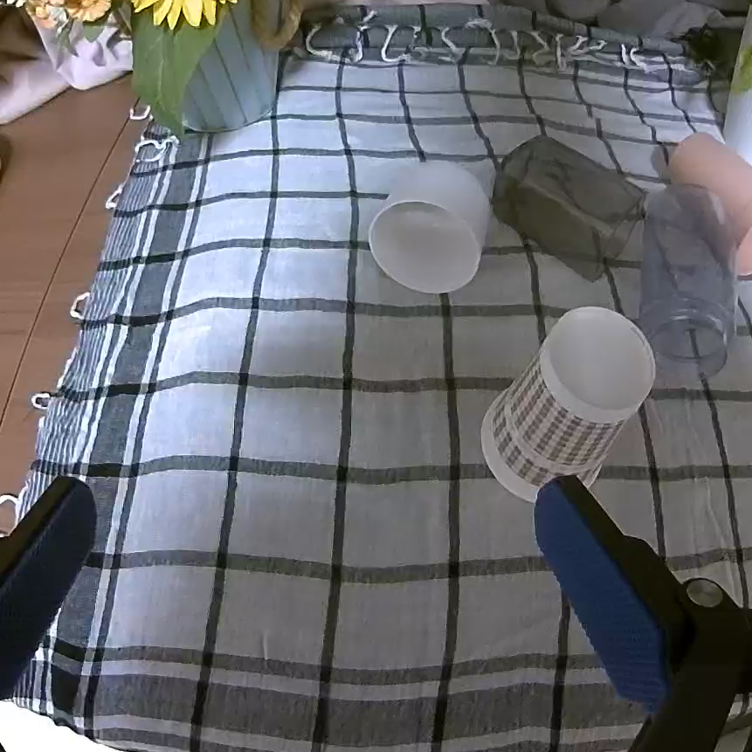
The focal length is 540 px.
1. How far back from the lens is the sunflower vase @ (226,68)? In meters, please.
0.407 meters
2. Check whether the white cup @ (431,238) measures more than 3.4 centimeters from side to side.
Yes
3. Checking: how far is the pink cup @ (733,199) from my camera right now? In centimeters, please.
30.0 centimeters
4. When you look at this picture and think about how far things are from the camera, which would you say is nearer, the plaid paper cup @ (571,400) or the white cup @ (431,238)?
The plaid paper cup
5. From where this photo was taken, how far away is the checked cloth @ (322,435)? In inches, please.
11.7 inches
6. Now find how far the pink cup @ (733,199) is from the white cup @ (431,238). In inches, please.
9.6 inches
